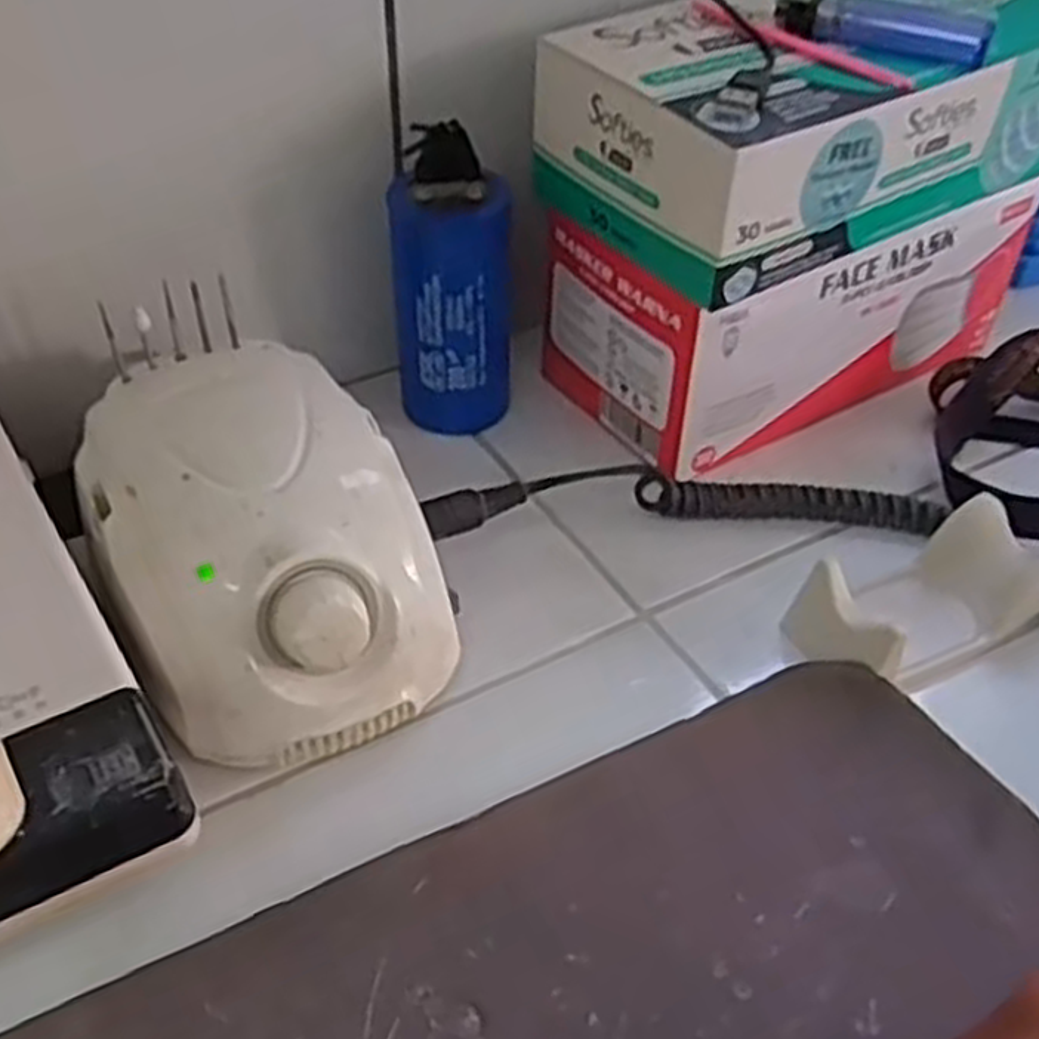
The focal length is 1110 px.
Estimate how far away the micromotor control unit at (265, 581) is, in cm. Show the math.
Edges: (160, 356), (323, 758)
Actual span ≈ 15.0 cm
Span in pixels = √((323 − 160)² + (758 − 356)²) = 434 px
Depth = focal length × actual span / span in pixels = 1110 × 15.0 / 434 = 38.4 cm
